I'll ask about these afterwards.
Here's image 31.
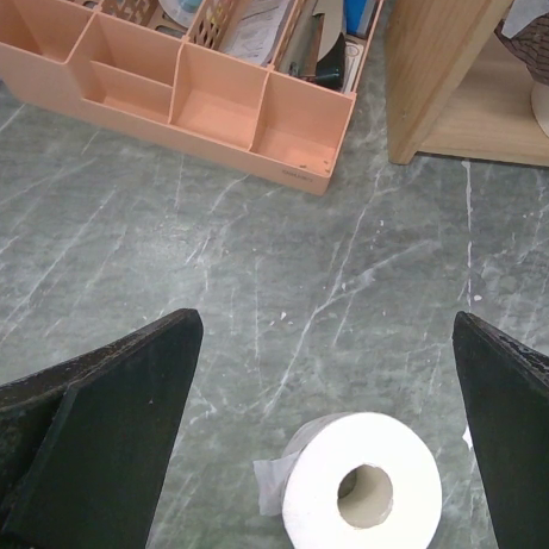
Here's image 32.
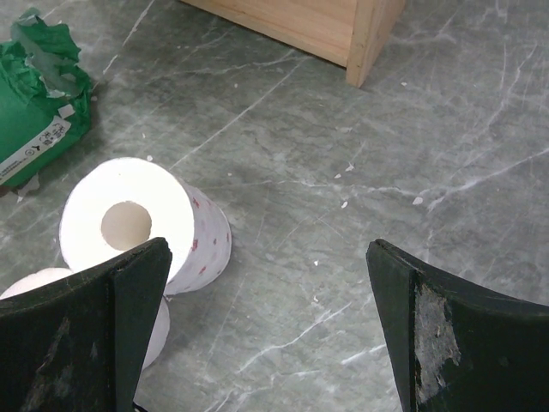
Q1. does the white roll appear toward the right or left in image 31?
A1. right

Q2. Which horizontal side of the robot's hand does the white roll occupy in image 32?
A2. left

